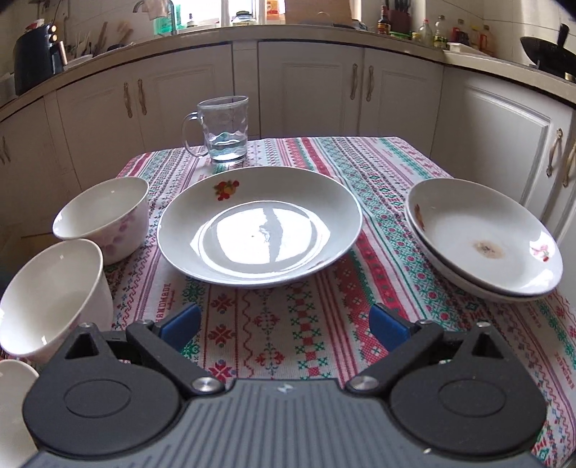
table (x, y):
(324,335)
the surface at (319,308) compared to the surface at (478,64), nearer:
surface at (319,308)
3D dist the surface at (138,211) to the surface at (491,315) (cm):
31.0
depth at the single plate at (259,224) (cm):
26.4
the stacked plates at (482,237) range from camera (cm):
23.4
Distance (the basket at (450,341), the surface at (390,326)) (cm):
Not found.
